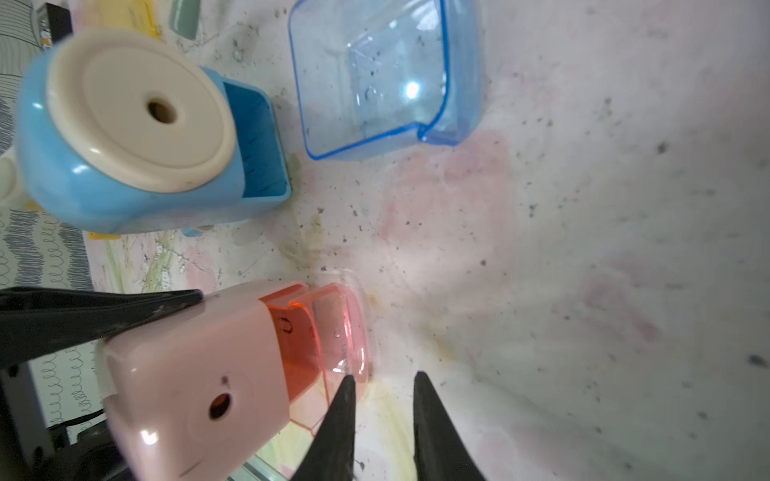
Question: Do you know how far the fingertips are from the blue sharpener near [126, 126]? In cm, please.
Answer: 11.4cm

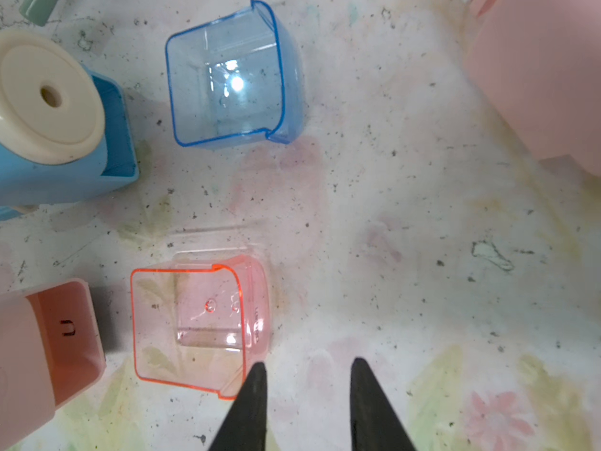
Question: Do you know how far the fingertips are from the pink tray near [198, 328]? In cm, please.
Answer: 10.5cm

